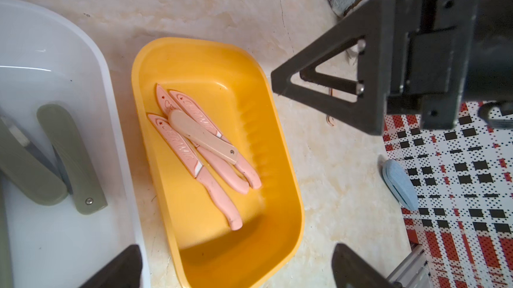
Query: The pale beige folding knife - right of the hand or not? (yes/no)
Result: no
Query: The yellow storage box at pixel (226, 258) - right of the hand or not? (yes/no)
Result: no
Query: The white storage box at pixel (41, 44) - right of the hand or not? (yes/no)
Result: no
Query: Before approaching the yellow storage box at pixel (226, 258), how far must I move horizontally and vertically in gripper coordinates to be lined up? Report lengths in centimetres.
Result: 1 centimetre left, then 14 centimetres down
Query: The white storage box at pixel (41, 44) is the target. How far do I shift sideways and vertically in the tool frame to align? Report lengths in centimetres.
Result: 16 centimetres left / 8 centimetres up
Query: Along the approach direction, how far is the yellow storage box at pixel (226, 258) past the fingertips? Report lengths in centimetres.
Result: roughly 9 centimetres
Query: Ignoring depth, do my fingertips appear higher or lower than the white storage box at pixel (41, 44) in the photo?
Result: lower
